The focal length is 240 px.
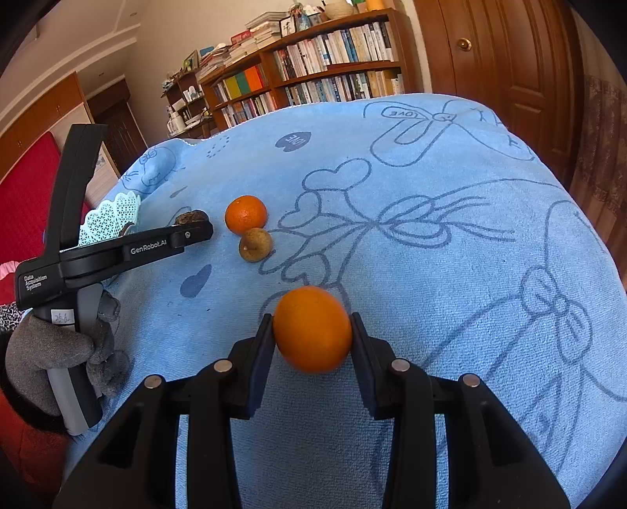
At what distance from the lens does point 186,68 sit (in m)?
1.632

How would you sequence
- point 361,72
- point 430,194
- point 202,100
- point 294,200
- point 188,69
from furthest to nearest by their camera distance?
point 202,100
point 188,69
point 361,72
point 294,200
point 430,194

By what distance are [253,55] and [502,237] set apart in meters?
1.588

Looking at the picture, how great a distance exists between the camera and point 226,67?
1223 millimetres

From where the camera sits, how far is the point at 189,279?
7.96 inches

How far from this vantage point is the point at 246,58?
1086 mm

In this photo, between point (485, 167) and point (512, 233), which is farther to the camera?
point (485, 167)

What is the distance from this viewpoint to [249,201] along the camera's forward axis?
0.212 m

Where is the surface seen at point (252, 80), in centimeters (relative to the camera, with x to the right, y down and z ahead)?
(-40.8, -123.7, 131.4)

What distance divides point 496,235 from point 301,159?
0.246 meters

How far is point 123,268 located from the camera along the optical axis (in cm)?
10.6

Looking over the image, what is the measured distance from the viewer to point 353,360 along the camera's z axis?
9.7 centimetres

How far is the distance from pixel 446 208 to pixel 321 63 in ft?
4.155

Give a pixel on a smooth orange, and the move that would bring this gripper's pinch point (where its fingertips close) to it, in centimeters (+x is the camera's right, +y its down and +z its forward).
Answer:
(312, 329), offset (-0.1, -0.7, -3.2)

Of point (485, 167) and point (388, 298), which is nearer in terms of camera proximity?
point (388, 298)

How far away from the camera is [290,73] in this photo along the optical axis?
111.2cm

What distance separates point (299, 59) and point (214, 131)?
3.733ft

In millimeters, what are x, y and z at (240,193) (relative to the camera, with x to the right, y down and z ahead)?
(-88, -80, 282)
